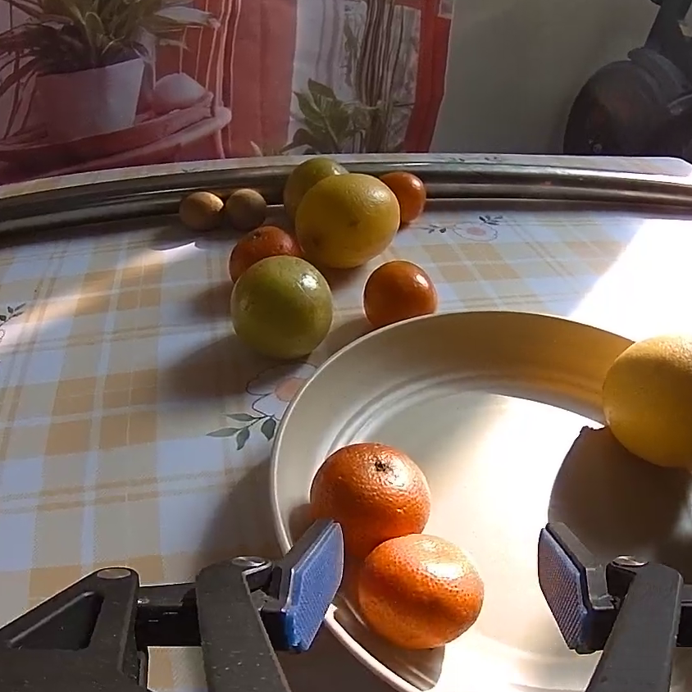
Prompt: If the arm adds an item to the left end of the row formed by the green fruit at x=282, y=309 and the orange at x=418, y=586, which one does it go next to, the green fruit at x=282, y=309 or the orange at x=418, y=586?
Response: the green fruit

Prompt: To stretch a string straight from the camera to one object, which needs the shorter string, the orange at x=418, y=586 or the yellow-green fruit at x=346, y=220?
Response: the orange

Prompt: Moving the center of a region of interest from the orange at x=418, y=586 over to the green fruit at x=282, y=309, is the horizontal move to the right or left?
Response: left

